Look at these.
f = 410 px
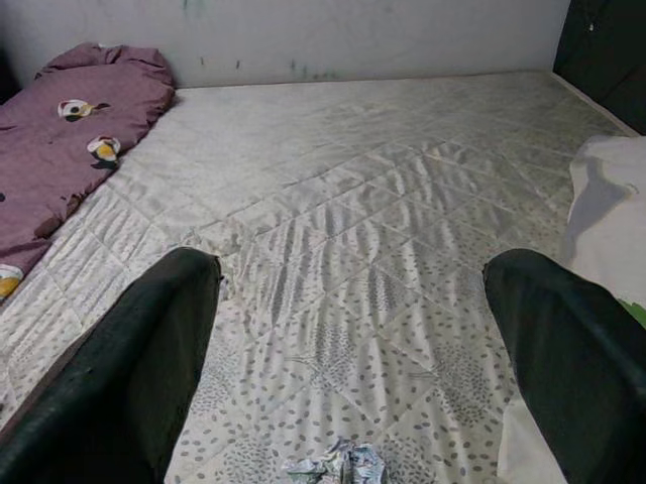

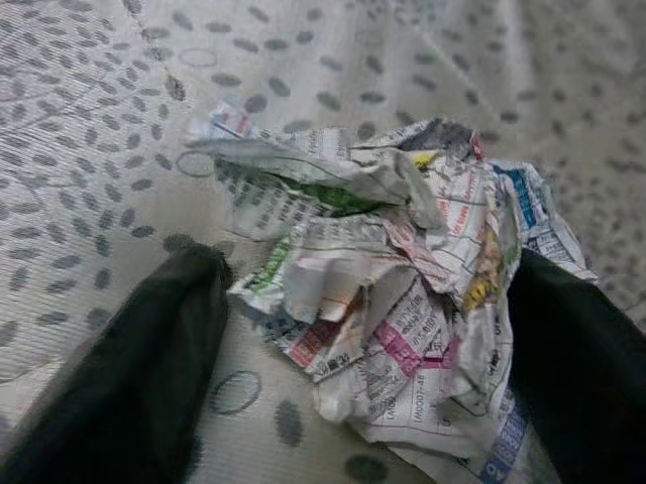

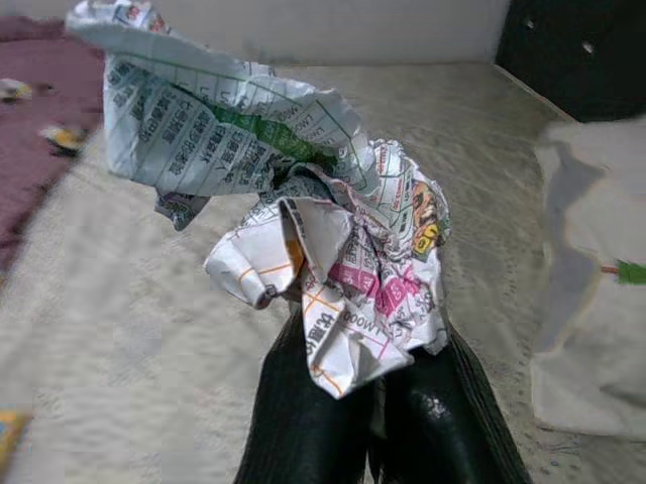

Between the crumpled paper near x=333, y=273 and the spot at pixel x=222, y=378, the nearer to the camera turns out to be the crumpled paper near x=333, y=273.
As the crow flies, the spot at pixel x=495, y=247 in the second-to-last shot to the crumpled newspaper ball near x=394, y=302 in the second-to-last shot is 0.025 m.
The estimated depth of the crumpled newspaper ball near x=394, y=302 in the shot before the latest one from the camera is 0.085 m.
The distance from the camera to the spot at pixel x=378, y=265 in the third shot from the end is 0.653 m.
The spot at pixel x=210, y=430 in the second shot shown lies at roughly 0.079 m from the camera.
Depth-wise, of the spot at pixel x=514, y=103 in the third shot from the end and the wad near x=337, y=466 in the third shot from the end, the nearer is the wad near x=337, y=466 in the third shot from the end.
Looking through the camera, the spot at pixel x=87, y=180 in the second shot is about 0.098 m away.
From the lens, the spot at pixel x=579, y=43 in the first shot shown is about 1.150 m away.
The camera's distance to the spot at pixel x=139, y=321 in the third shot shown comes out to 0.565 m.
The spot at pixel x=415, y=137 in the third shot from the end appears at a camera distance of 1.004 m.
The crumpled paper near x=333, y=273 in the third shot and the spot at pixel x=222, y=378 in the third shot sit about 0.476 m from each other.
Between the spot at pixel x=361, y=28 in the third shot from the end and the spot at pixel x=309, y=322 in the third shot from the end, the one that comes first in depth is the spot at pixel x=309, y=322 in the third shot from the end.
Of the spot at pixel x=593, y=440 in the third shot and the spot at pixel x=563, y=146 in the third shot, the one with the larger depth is the spot at pixel x=563, y=146 in the third shot.
